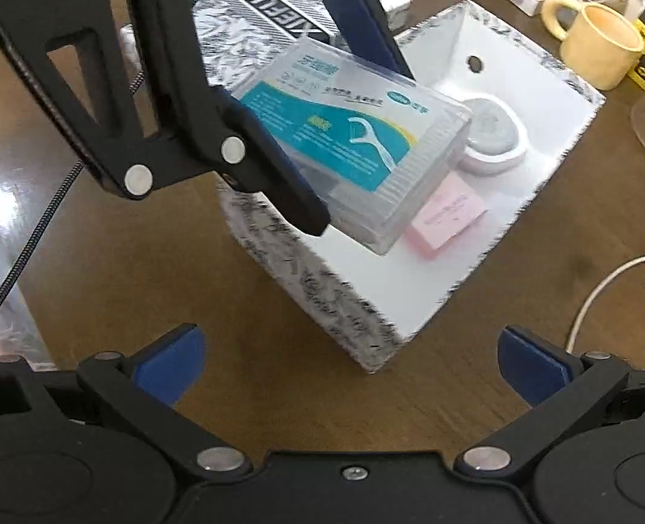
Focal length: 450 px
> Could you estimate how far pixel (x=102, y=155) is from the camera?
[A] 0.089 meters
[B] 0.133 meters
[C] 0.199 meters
[A] 0.089 meters
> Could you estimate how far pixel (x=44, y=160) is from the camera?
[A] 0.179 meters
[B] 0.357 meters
[B] 0.357 meters
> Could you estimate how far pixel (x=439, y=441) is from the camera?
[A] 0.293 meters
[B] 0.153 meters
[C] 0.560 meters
[A] 0.293 meters
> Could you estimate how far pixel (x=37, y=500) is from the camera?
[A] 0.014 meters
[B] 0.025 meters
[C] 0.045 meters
[C] 0.045 meters
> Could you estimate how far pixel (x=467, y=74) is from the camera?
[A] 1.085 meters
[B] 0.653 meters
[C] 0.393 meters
[C] 0.393 meters
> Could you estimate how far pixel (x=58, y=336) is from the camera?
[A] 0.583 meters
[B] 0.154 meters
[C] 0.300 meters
[C] 0.300 meters
